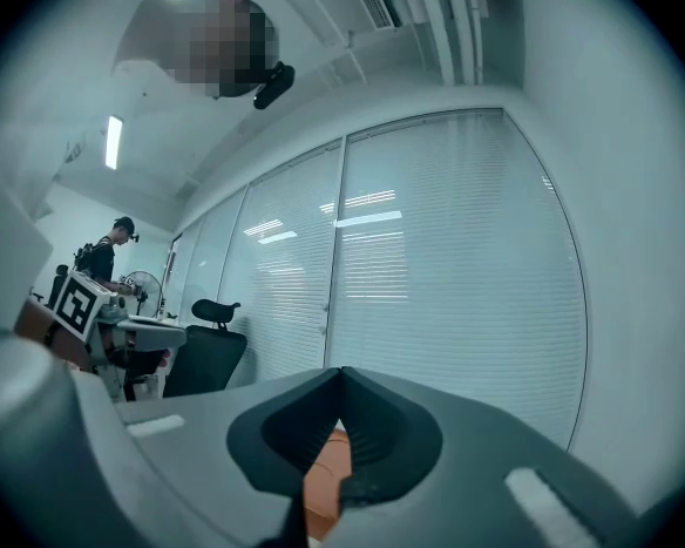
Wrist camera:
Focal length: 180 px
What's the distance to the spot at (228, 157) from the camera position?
Around 86.0 in.
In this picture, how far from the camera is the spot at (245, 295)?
I'd estimate 42.4 in.
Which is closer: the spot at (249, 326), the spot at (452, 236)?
Should be the spot at (452, 236).
